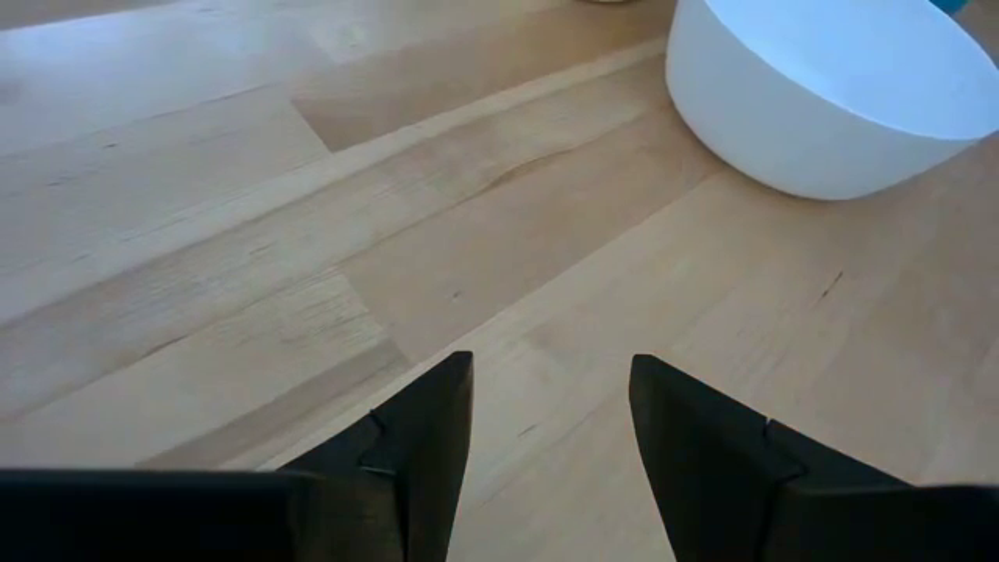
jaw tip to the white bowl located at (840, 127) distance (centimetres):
17.8
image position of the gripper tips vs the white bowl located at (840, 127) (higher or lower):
lower
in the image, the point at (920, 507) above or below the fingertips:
below
